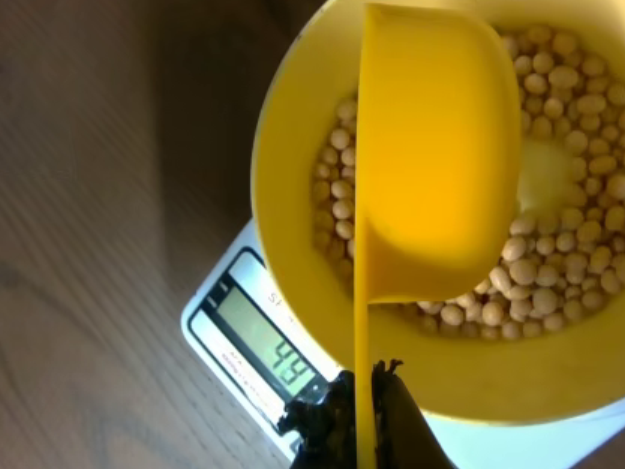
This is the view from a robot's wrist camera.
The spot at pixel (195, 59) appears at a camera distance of 23.7 cm.
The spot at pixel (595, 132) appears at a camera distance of 13.6 cm.
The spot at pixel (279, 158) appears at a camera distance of 14.5 cm.
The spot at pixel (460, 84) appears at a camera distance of 9.3 cm.
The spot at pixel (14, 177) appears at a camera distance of 29.1 cm.
